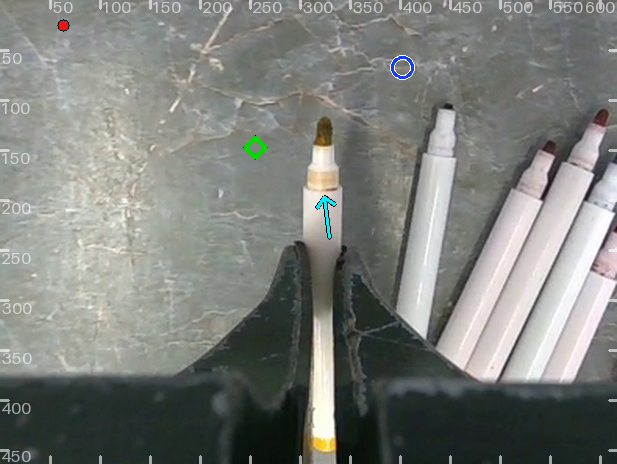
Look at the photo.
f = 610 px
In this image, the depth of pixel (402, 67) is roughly 16.0 centimeters.
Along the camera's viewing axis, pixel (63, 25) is 15.8 centimeters out.
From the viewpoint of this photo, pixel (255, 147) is 16.5 centimeters away.
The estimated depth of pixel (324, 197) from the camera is 13.8 centimeters.
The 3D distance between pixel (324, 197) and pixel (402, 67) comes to 4.7 centimeters.
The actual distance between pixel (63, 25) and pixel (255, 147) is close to 5.9 centimeters.
